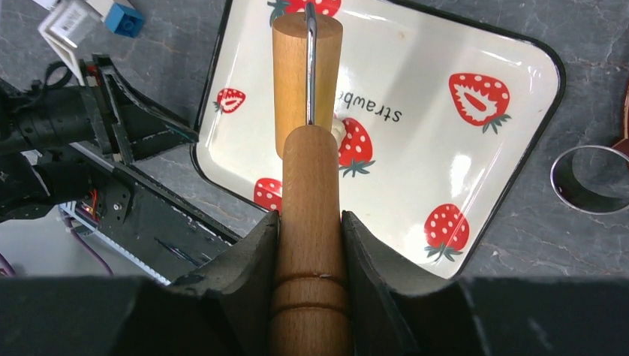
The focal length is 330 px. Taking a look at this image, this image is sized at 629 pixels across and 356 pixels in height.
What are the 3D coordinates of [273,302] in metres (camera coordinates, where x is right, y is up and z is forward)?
(-0.012, -0.038, 0.098)

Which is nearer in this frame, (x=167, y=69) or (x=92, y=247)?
(x=167, y=69)

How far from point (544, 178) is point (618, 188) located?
5.8 centimetres

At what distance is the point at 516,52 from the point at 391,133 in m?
0.133

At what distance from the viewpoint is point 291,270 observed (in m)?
0.109

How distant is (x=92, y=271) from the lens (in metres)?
0.547

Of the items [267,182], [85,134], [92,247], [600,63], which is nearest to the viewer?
[600,63]

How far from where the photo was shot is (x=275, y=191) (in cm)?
40.7

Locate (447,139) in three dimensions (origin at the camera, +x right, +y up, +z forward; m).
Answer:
(0.136, 0.039, 0.329)

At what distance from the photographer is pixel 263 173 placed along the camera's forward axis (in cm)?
40.8

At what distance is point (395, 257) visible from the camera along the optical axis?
90mm

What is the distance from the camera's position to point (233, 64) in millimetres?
395

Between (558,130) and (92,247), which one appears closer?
(558,130)

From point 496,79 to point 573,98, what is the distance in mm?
67

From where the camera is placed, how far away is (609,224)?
299 millimetres

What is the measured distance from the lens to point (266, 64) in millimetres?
381

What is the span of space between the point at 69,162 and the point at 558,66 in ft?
2.051

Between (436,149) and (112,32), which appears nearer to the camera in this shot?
(436,149)

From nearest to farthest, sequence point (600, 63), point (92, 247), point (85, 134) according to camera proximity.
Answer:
point (600, 63), point (85, 134), point (92, 247)

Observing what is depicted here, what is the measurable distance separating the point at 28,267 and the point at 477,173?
0.780 m

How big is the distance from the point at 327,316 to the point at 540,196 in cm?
30.6

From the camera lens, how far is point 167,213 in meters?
0.473

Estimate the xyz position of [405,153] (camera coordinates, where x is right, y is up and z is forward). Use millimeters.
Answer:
(97, 26, 346)
